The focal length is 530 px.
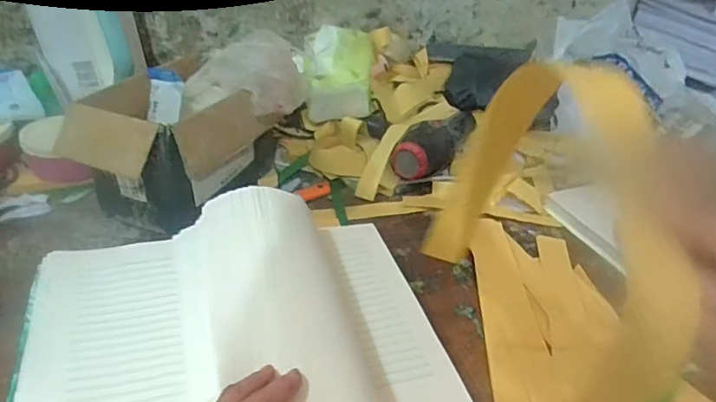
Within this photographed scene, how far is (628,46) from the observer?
1201 mm

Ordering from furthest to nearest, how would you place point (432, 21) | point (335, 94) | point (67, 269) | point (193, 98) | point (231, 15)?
point (432, 21) > point (231, 15) > point (335, 94) > point (193, 98) > point (67, 269)

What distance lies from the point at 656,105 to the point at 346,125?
0.685 metres

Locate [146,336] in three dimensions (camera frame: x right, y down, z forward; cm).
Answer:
(-19.0, 12.2, 48.2)

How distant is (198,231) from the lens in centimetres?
58.0

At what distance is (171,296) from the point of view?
519 mm

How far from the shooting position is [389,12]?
1105mm

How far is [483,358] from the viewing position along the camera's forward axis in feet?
1.902

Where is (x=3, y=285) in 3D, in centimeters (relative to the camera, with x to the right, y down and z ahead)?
(-40.2, 9.6, 60.5)

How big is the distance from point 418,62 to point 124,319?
815mm

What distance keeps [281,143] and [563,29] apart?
0.583 metres

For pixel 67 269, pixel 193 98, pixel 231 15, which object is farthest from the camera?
pixel 231 15

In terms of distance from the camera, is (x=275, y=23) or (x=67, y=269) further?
(x=275, y=23)

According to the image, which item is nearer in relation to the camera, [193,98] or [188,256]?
[188,256]

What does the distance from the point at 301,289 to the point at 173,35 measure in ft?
2.353

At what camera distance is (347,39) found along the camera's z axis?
3.090 feet

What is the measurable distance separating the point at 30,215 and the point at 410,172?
0.535 meters

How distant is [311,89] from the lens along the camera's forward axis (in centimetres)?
87.3

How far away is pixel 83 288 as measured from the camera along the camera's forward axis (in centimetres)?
50.9

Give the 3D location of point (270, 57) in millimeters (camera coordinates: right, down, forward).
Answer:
(-123, -203, 756)

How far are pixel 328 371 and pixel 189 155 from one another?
0.333 m

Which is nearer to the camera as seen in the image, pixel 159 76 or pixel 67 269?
pixel 67 269

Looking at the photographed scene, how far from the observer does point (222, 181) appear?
71.9 cm
